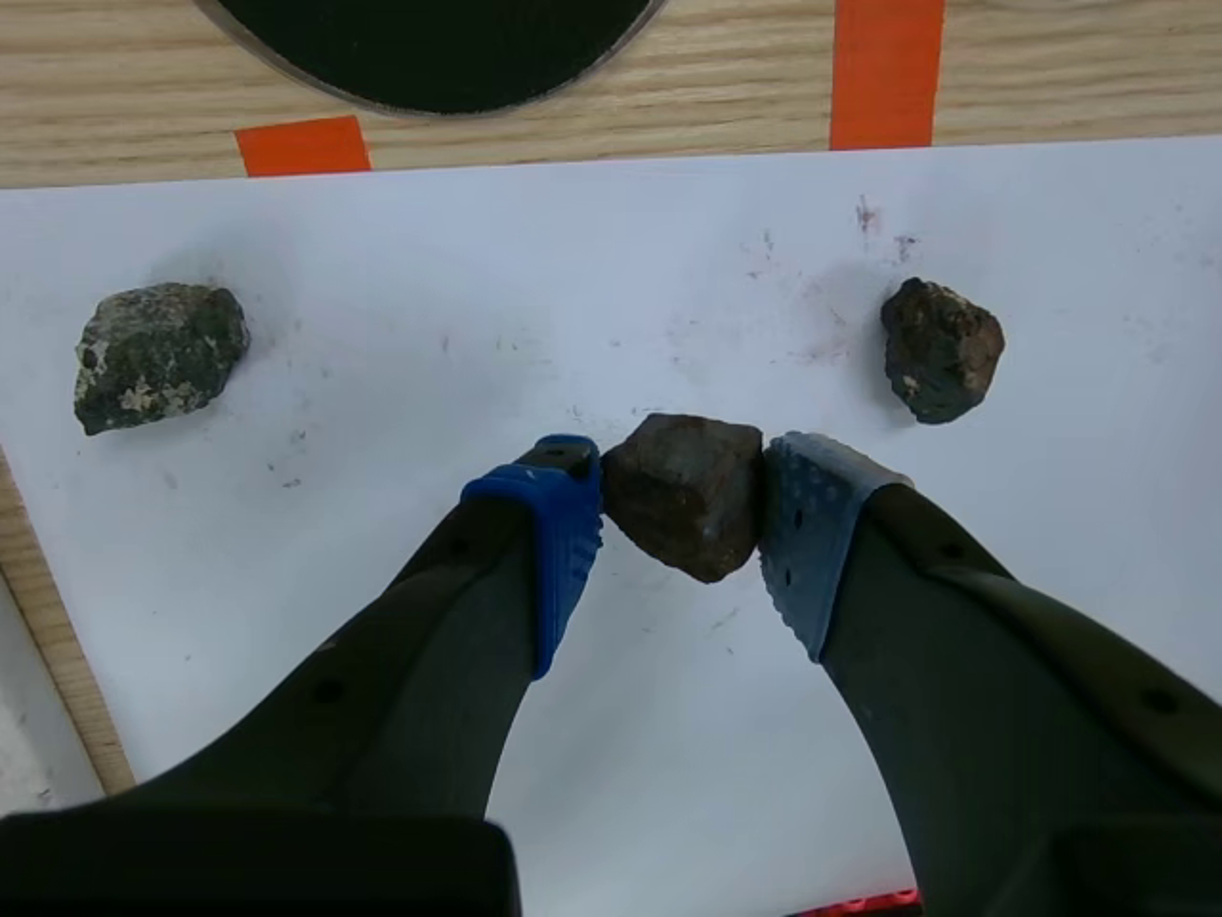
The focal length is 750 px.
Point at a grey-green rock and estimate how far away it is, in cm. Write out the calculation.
Location: (159, 356)
Edges: (78, 371), (249, 330)
Span in pixels = √((249 − 78)² + (371 − 330)²) = 176 px
Physical span ≈ 2.7 cm
Depth = focal length × physical span ÷ span in pixels = 750 × 2.7 ÷ 176 = 11.5 cm
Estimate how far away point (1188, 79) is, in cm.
14.0
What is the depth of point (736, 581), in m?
0.169
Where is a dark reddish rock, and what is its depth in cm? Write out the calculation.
Location: (940, 348)
Edges: (906, 405), (961, 295)
Span in pixels = √((961 − 906)² + (405 − 295)²) = 123 px
Physical span ≈ 2.3 cm
Depth = focal length × physical span ÷ span in pixels = 750 × 2.3 ÷ 123 = 14.0 cm
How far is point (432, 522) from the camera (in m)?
0.153
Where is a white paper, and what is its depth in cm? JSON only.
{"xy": [480, 251], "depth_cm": 13.4}
